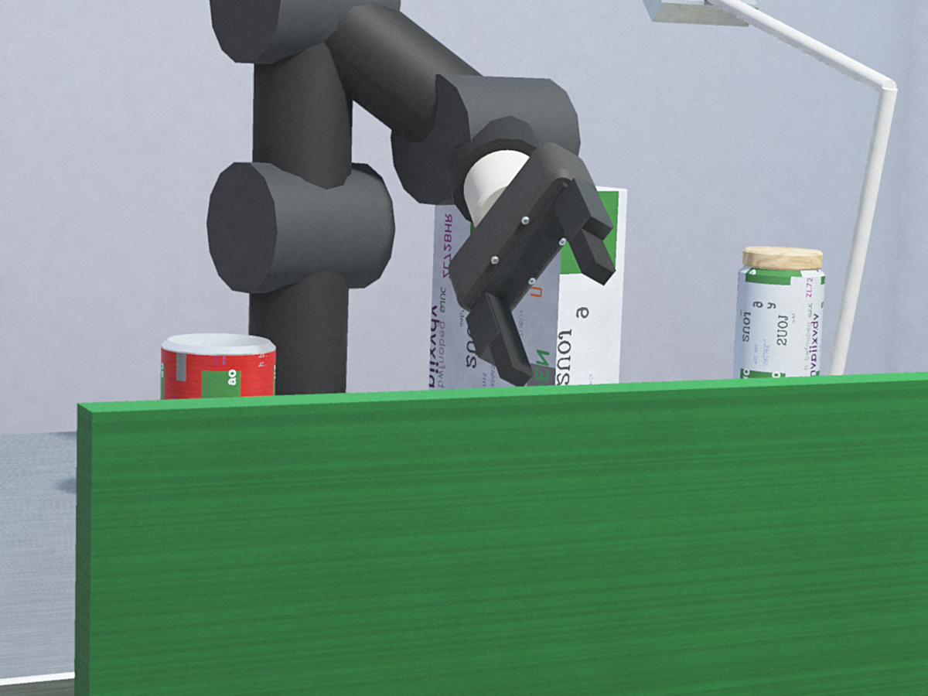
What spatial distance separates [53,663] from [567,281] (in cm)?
64.6

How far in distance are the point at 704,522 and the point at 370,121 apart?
348.6 cm

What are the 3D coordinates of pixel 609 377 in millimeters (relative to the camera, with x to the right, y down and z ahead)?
(111, 22, 1553)

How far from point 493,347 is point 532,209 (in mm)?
95

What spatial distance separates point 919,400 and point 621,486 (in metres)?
0.14

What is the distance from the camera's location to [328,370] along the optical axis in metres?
1.44

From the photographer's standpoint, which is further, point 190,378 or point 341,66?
point 341,66

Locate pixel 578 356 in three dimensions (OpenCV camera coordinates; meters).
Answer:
(0.086, 0.006, 1.531)

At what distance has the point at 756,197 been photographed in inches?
188.01

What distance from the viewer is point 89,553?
68.7 centimetres

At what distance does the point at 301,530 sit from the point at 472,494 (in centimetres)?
6.8

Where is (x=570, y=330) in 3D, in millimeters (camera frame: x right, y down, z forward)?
(80, -13, 1523)

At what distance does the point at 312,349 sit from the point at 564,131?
0.24 meters

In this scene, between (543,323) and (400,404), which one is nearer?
(400,404)

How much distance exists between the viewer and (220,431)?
2.295 feet

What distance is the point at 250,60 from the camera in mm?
1402

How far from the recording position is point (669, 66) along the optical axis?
15.080 ft

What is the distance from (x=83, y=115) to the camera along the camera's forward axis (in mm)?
3901

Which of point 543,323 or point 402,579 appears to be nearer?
point 402,579

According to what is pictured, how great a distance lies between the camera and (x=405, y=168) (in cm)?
144.9

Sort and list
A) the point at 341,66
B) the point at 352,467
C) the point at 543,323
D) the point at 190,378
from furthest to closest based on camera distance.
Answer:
the point at 543,323 → the point at 341,66 → the point at 190,378 → the point at 352,467

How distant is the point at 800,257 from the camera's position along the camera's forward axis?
68.16 inches

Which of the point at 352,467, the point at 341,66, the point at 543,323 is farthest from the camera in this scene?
the point at 543,323
